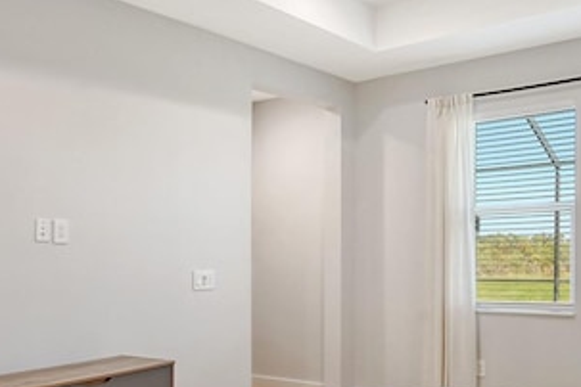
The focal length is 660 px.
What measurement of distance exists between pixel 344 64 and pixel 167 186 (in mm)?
1663

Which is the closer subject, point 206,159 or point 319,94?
point 206,159

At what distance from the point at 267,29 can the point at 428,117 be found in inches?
53.7

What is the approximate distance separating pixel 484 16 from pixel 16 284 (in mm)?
2929

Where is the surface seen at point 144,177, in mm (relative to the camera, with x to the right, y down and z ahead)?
(-772, -75, 3687)

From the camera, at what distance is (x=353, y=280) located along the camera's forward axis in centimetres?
507

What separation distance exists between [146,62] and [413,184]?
2057mm

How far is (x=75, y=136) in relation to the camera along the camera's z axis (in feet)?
11.2

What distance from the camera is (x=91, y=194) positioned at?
3.44 m

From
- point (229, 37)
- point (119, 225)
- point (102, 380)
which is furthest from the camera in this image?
point (229, 37)

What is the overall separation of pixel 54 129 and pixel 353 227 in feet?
8.06

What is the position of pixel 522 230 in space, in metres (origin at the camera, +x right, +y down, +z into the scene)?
(1.57, 0.25, 4.31)

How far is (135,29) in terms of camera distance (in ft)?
12.2

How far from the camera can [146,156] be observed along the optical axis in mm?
3715

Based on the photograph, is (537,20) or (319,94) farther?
(319,94)

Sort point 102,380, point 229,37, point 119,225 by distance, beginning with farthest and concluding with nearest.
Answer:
1. point 229,37
2. point 119,225
3. point 102,380

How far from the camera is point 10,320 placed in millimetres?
3057

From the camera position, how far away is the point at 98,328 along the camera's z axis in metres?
3.39

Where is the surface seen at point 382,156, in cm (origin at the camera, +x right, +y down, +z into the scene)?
(71, -28, 500)

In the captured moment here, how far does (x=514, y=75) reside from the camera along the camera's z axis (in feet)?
14.3

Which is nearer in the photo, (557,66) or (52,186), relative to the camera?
(52,186)

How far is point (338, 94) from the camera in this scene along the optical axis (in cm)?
507

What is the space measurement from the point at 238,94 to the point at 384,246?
1.57 meters
